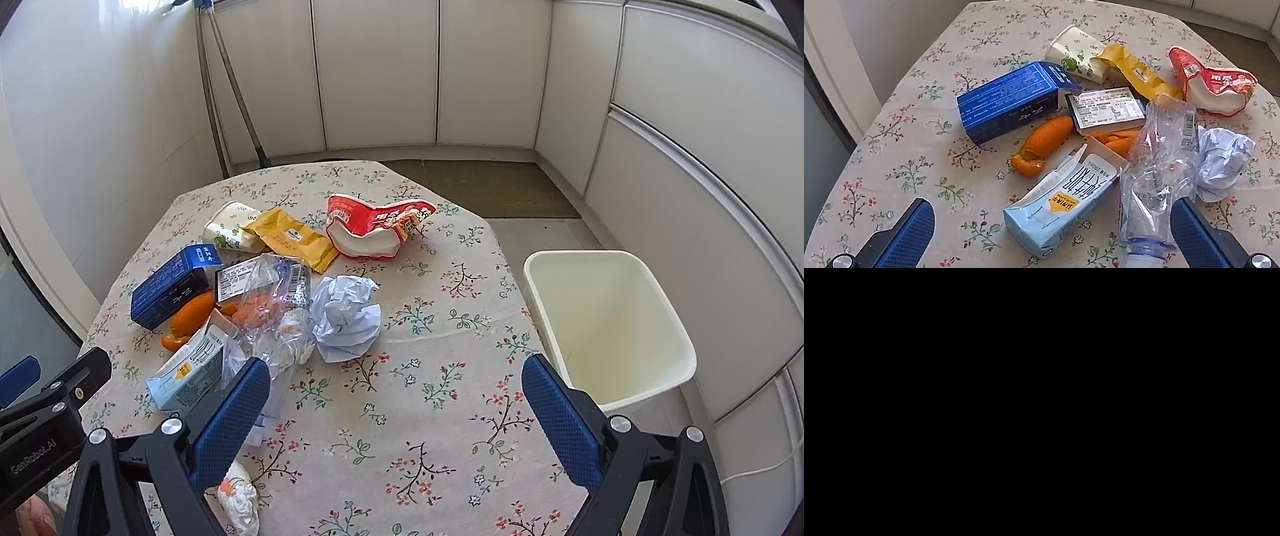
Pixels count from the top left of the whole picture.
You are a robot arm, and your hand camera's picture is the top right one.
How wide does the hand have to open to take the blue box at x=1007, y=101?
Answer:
roughly 6.3 centimetres
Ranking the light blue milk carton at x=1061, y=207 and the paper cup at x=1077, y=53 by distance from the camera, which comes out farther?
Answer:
the paper cup
